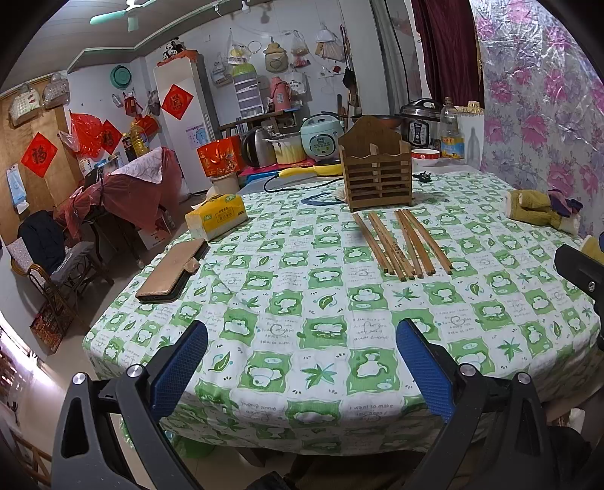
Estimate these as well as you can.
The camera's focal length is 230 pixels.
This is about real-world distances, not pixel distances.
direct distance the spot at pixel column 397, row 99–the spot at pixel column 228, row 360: 2663 millimetres
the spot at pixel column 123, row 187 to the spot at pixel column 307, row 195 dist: 1361 millimetres
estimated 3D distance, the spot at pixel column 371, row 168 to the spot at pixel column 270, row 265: 278 millimetres
